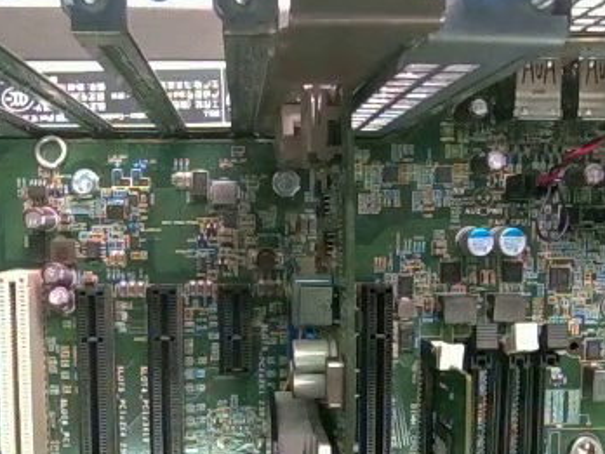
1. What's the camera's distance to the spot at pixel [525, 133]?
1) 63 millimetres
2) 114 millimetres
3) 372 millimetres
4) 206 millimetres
4)
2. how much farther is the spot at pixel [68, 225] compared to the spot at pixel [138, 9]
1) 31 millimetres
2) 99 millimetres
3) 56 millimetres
2)
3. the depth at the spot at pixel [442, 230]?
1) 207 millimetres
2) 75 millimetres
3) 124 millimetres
1)
